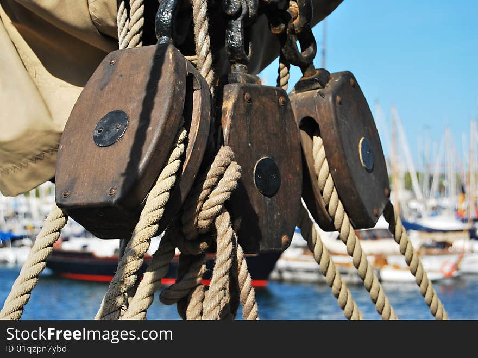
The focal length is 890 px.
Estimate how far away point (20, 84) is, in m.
1.290
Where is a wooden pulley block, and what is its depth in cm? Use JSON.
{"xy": [130, 138], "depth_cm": 105.4}
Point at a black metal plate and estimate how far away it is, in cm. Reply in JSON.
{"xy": [267, 176], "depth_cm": 120.8}
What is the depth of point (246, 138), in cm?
118.3
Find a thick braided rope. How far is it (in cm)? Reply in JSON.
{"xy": [142, 235], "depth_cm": 104.2}
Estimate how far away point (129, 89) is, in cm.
109.2
